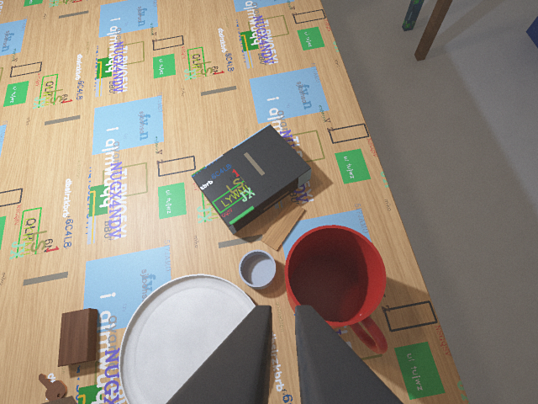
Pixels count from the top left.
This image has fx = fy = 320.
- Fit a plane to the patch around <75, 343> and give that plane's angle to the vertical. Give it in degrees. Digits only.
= 90
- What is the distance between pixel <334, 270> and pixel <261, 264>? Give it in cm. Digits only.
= 9
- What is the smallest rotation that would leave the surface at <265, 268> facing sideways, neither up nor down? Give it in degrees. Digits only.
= 90
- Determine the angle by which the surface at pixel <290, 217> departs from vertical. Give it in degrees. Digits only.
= 90
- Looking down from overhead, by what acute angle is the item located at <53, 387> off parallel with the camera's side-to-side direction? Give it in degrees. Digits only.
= 35
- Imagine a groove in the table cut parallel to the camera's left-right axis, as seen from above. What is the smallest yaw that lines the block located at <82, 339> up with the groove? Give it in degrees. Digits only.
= 80
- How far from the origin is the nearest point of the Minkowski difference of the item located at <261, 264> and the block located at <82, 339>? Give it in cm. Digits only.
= 18
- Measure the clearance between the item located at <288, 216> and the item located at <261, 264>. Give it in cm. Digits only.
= 1
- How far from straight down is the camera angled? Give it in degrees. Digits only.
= 24
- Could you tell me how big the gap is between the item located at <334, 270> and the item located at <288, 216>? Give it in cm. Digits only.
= 3
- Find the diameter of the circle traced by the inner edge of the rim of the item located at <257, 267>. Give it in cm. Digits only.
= 4
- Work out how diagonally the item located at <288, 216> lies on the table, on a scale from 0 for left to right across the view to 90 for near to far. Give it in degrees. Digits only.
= 55
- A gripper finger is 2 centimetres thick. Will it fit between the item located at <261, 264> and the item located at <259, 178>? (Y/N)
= Y.
